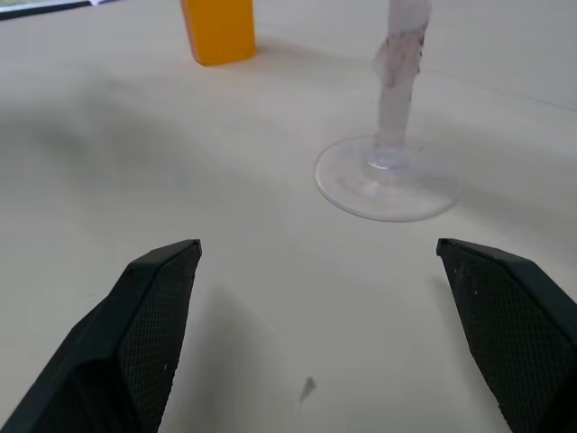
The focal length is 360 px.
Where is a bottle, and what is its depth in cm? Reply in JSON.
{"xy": [219, 24], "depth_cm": 28.1}
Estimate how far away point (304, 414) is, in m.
0.089
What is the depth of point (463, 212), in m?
0.145
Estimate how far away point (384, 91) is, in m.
0.143
